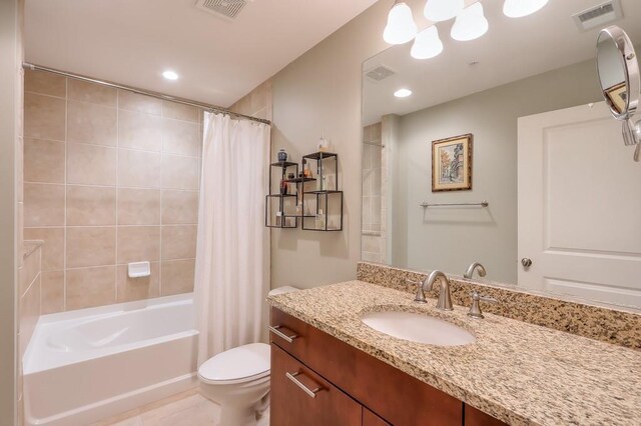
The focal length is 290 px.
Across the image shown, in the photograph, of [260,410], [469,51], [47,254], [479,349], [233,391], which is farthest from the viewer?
[47,254]

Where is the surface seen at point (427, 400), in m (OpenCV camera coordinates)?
(0.25, 0.44, 0.68)

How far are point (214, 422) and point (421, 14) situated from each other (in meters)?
2.59

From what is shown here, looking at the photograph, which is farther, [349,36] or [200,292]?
[200,292]

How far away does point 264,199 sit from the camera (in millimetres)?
2359

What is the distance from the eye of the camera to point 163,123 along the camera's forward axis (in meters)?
2.81

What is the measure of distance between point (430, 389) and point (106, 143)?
3.02 metres

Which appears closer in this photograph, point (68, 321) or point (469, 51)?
point (469, 51)

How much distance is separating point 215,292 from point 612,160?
7.30 ft

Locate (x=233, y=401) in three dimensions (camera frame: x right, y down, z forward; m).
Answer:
(-0.47, 1.03, 1.57)

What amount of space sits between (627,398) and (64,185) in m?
3.30

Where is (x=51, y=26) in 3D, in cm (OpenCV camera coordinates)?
(-164, -114, 176)

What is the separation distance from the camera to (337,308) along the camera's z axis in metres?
1.12

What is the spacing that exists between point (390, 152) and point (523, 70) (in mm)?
637

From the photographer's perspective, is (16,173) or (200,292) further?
(200,292)

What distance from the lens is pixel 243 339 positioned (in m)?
2.26

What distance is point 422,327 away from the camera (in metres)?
1.14

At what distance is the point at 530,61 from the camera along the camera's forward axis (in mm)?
1044

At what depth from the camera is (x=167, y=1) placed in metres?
1.55

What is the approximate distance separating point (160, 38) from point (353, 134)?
4.64 feet

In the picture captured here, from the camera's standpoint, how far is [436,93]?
4.42 feet

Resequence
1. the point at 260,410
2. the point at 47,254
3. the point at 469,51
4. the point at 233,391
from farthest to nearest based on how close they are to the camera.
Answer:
the point at 47,254 → the point at 260,410 → the point at 233,391 → the point at 469,51

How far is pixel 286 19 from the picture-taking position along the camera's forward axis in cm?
170
